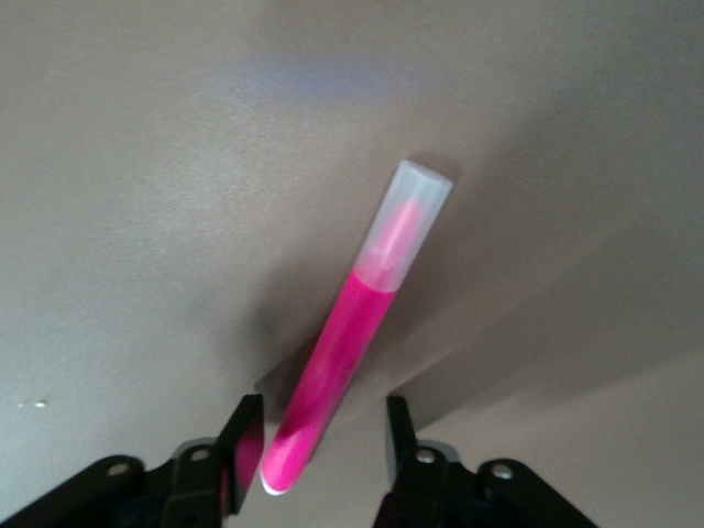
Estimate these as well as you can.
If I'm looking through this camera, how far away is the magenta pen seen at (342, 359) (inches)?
5.5
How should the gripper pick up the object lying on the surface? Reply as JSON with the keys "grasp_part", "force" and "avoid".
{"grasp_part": "the solid-coloured barrel, with a jaw on each long side", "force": "gentle but firm enough to stop it rolling", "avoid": "pulling on the translucent end, which may come off"}
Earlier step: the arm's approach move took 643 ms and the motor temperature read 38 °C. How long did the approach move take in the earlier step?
643 ms
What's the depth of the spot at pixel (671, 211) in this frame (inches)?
4.8
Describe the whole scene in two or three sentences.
A bright pink pen or marker with a translucent cap lies at a slant on a plain, light greyish surface. Two black gripper jaws reach in from the bottom edge, one on each side, with the pen's lower end close to the left one. Soft shadows spread across the surface, mostly to the right.
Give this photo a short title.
Pink Marker Near Gripper Jaws
